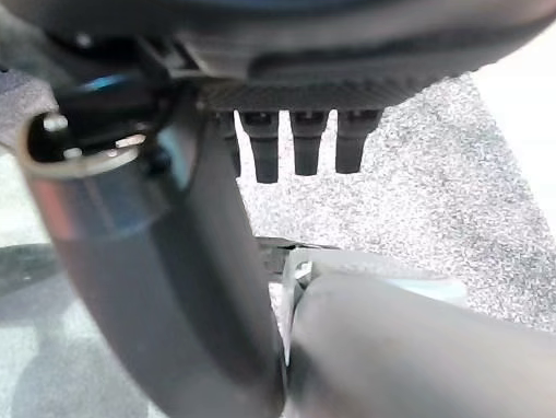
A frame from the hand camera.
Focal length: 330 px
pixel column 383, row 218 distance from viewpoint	460 millimeters
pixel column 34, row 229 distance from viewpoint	510 millimeters
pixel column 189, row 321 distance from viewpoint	73 millimeters
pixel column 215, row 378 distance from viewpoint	86 millimeters
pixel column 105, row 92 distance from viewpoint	54 millimeters
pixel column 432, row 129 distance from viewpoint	479 millimeters
